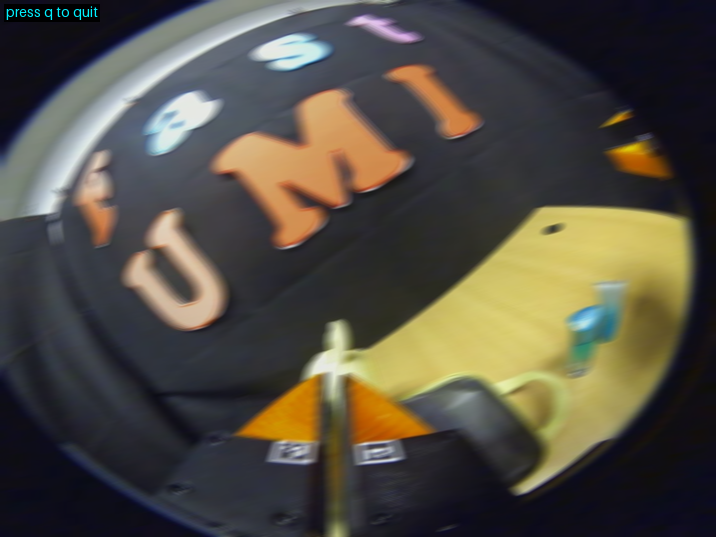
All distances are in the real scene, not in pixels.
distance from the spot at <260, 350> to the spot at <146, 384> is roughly 47 cm
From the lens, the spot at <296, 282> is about 57 cm away.
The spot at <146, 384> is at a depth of 46 cm.
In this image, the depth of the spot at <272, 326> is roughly 58 cm.
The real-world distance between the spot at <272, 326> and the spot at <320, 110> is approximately 65 cm.
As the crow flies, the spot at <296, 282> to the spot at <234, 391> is 46 cm.
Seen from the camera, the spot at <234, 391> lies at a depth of 58 cm.
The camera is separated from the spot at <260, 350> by 58 cm.
